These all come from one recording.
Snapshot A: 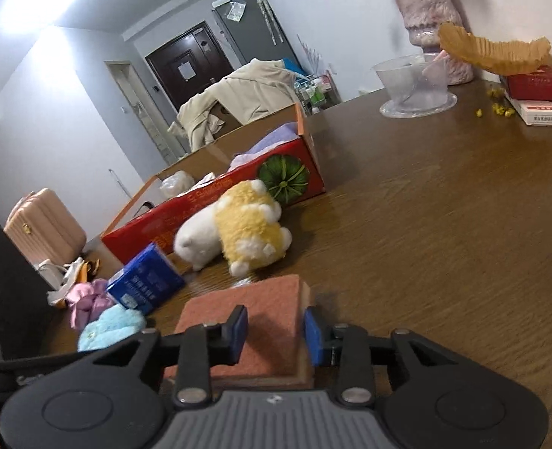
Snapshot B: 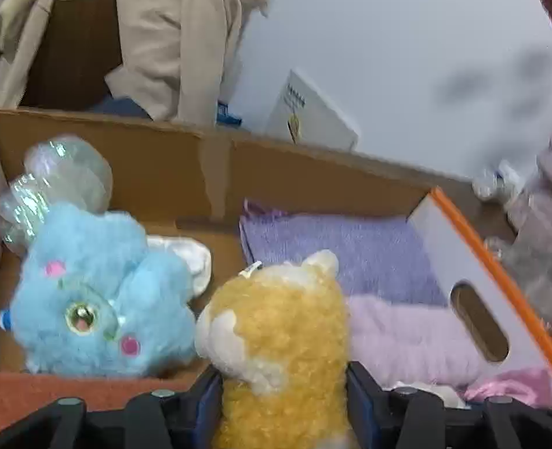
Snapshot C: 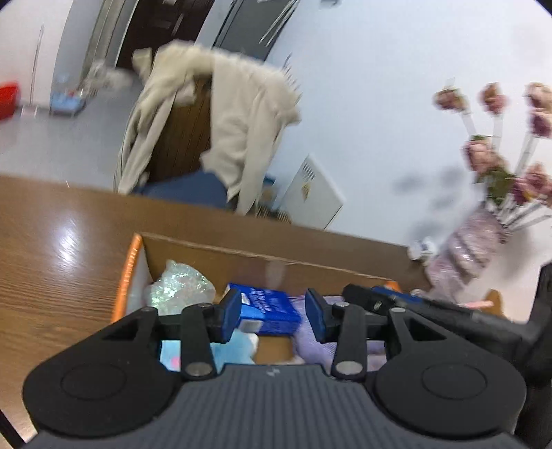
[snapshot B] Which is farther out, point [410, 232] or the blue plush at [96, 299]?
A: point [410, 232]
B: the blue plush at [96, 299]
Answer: A: point [410, 232]
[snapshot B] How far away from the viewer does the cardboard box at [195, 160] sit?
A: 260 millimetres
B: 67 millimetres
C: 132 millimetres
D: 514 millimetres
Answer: A: 260 millimetres
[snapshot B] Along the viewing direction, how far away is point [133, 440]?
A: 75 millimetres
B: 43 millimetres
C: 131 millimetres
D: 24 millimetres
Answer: A: 75 millimetres
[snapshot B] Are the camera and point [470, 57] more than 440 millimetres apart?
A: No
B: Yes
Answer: B: Yes
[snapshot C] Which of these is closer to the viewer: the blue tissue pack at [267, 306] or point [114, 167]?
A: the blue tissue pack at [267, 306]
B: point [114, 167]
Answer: A: the blue tissue pack at [267, 306]
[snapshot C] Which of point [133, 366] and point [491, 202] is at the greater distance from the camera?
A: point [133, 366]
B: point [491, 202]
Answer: B: point [491, 202]
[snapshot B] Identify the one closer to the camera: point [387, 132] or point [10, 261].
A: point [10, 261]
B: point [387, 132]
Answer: A: point [10, 261]
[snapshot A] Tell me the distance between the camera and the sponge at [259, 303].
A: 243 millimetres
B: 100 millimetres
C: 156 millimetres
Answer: C: 156 millimetres
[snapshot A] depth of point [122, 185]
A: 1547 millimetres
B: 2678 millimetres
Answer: B: 2678 millimetres
